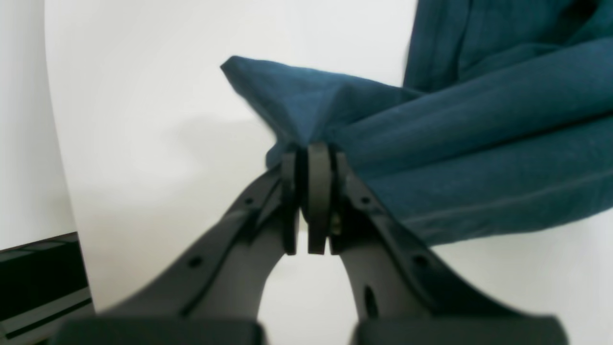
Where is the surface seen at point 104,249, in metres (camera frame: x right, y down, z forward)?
(-0.236, 0.084, 0.293)

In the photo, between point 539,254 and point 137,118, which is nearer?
point 539,254

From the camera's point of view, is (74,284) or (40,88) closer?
(40,88)

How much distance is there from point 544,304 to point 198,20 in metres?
0.335

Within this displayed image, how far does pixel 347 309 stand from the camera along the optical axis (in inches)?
8.01

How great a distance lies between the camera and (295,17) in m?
0.199

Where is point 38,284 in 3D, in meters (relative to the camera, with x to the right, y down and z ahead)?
(-0.797, 0.319, 0.740)

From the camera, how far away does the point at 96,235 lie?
295 mm

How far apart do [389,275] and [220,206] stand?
0.679ft

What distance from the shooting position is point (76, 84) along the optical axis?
291mm

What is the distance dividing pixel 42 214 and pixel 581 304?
0.663 m

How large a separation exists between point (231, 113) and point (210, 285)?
0.197 metres

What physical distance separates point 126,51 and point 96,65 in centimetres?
4.9

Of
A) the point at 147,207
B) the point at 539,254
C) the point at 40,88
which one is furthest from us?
the point at 40,88

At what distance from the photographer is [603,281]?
146mm

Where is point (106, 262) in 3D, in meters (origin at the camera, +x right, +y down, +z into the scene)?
(-0.233, 0.099, 0.293)

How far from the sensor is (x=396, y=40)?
6.85 inches

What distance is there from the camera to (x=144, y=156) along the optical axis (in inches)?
10.65

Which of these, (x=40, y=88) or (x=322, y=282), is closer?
(x=322, y=282)

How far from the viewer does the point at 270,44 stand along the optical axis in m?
0.208

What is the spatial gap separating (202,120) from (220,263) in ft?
0.693

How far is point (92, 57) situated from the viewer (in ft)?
0.919

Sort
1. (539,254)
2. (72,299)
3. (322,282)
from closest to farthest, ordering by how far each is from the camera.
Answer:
(539,254) → (322,282) → (72,299)
